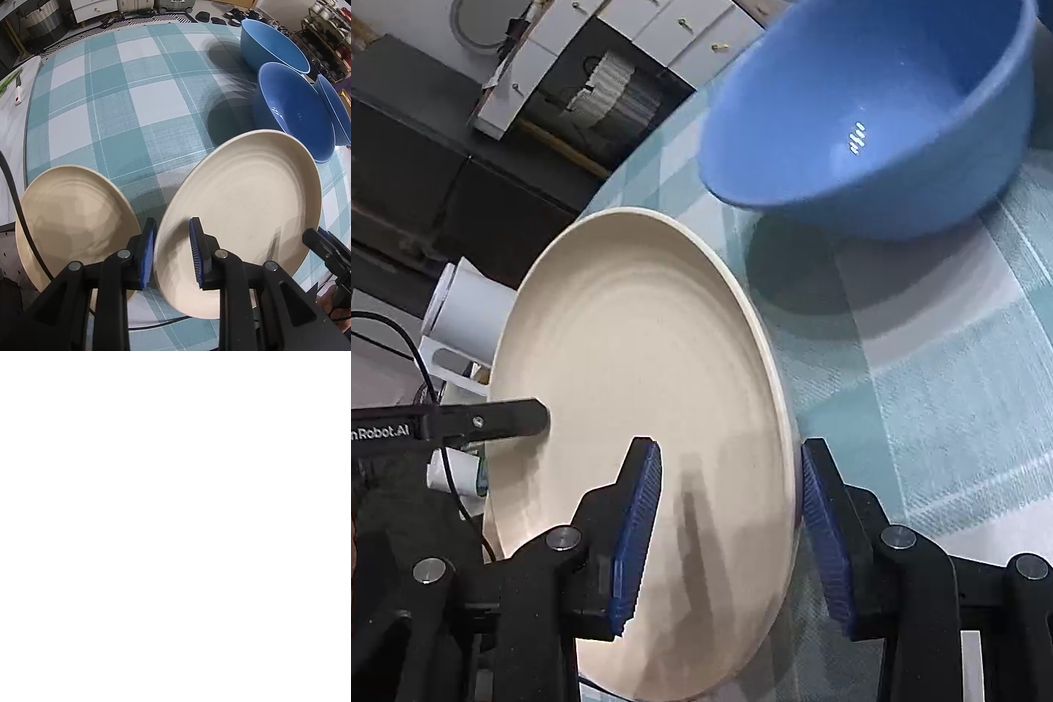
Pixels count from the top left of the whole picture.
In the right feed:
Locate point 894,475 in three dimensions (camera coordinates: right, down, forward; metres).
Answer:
(0.071, 0.047, 0.155)

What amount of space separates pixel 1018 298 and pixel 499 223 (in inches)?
84.17

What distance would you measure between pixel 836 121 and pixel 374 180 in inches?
88.09

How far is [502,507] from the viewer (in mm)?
221

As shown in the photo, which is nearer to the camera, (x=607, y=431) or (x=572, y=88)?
(x=607, y=431)

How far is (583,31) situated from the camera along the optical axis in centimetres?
137.3

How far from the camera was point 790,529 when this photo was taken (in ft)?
0.337

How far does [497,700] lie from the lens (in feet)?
0.139

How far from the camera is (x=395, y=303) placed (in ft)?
8.018

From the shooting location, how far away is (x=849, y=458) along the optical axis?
6.79 inches

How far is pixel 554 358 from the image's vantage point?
21.3 cm

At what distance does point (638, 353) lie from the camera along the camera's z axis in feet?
0.578

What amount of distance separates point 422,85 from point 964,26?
219.2 cm

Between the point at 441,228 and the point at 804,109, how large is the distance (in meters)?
2.208

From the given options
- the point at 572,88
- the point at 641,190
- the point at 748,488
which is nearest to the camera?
the point at 748,488

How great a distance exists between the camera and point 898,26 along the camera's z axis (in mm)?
188

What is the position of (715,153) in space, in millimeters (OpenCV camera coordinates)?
(6, -93, 202)

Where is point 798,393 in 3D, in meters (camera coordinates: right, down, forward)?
(0.044, 0.019, 0.205)

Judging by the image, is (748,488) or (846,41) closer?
(748,488)

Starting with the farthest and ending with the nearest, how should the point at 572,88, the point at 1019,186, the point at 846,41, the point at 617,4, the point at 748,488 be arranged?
1. the point at 572,88
2. the point at 617,4
3. the point at 846,41
4. the point at 1019,186
5. the point at 748,488

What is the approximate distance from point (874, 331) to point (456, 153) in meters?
1.952

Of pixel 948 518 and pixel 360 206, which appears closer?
pixel 948 518

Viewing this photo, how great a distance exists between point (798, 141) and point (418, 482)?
1.443 meters
